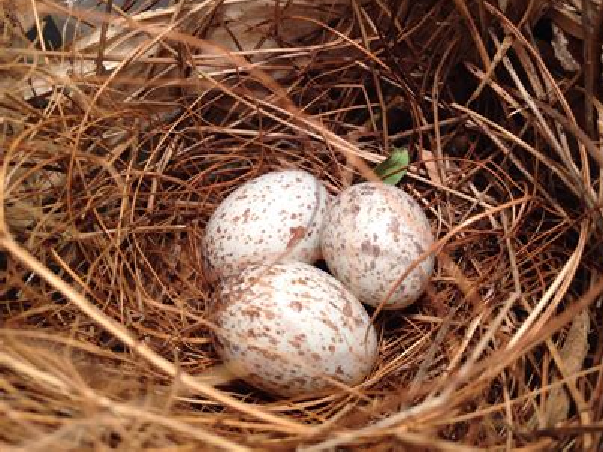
How wide must the gripper open to fit around the speckled egg at (294, 330), in mm? A rough figure will do. 15
what depth is the brown dried leaf at (570, 368) at
(Unit: mm) A rough figure will do. 125
